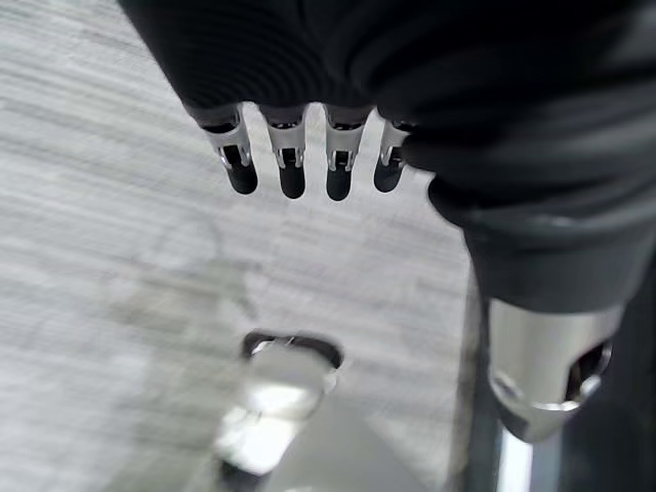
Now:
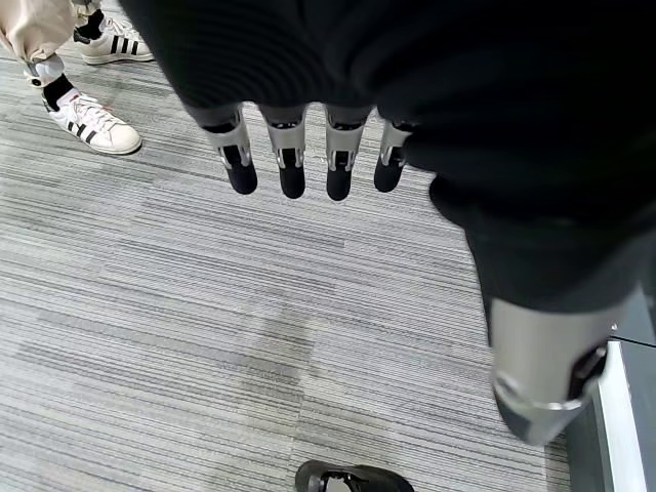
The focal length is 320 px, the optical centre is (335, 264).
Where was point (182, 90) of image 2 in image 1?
on the gripper
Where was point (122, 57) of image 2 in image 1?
out of view
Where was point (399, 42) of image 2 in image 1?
on the gripper
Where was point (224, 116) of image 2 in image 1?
on the gripper
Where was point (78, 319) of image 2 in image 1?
[52, 112]
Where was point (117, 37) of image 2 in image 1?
out of view
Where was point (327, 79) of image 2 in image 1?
on the gripper
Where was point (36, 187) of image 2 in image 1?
out of view
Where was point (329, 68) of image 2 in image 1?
on the gripper
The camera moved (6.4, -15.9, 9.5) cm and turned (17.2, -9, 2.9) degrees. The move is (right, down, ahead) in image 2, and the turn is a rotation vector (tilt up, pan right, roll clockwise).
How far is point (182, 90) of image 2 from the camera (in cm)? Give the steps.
In image 1: it moves with the camera, so can't triangulate
Depth by eye ≈ 7.3 cm
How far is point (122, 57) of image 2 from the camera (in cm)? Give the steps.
In image 1: out of view, so can't triangulate
Depth by eye ≈ 104.1 cm
